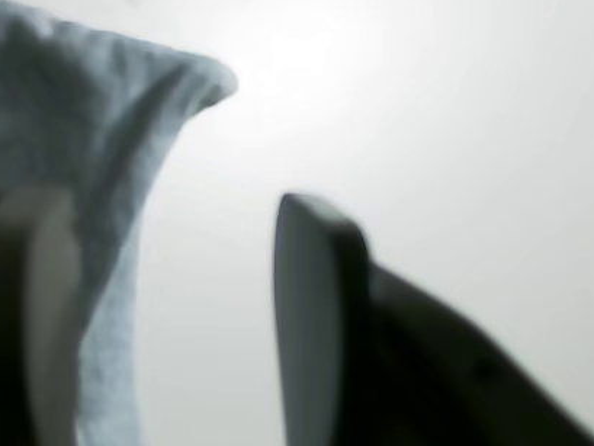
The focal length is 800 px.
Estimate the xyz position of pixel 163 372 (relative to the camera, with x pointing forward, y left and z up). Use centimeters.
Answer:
(25.7, 4.4, -4.9)

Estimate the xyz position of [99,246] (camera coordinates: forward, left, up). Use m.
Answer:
(0.240, 0.061, -0.007)

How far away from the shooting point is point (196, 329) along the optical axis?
267 mm

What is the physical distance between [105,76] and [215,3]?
0.203 ft

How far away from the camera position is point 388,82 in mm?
333

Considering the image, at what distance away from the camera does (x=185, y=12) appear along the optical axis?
272mm

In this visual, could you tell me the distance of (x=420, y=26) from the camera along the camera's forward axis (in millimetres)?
345

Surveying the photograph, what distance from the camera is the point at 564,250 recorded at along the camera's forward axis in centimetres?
40.0

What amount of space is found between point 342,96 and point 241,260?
0.08m

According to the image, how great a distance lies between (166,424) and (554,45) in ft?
0.85

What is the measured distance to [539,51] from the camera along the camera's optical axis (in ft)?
1.29

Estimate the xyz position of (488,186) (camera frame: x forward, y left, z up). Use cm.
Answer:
(36.9, -8.1, 1.4)

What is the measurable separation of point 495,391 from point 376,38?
0.875 ft

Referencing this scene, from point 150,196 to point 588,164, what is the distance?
241 millimetres

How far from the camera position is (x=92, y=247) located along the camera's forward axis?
23.9 centimetres

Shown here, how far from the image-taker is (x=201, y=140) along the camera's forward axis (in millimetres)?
273

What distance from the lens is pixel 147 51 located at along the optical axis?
0.25 meters
